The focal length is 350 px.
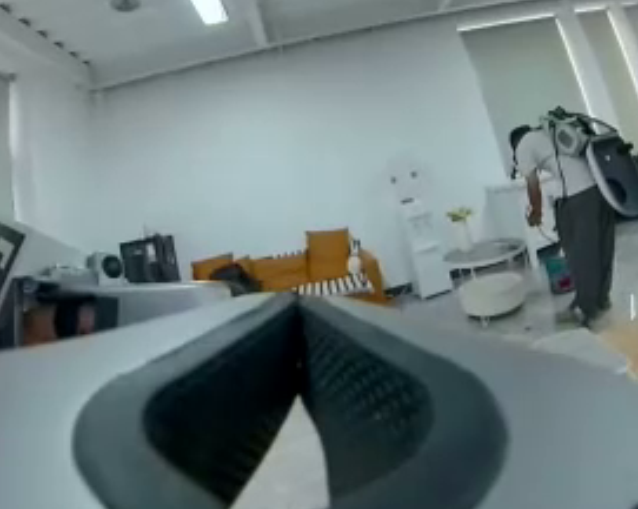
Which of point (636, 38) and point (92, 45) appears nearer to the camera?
point (92, 45)

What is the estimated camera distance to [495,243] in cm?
264.5

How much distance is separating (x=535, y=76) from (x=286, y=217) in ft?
10.346

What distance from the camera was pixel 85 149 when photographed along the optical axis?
303.4 centimetres

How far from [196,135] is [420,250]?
2366mm

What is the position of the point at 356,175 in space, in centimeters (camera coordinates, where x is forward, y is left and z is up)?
(332.5, -36.1, 73.2)

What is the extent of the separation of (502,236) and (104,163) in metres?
4.089

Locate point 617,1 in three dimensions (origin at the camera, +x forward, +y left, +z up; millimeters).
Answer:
(3000, -4043, 2876)

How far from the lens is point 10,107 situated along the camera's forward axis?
2.146m

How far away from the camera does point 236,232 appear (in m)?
3.378

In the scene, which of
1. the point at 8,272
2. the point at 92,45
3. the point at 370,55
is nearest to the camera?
the point at 8,272

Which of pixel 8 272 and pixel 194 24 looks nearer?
pixel 8 272

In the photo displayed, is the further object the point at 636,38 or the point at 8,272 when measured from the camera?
the point at 636,38

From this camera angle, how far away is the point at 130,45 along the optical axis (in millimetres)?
2664

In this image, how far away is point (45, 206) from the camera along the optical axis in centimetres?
250.8

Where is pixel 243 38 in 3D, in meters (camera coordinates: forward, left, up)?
(2.918, 0.748, 2.025)

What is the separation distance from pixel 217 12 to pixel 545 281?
10.627 ft

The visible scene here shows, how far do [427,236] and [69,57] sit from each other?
12.162ft

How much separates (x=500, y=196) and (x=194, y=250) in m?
2.995

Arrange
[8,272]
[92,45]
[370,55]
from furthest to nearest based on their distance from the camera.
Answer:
[370,55]
[92,45]
[8,272]

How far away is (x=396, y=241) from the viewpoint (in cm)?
345.2

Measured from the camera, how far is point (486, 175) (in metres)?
3.386

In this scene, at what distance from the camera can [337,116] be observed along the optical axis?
3222mm
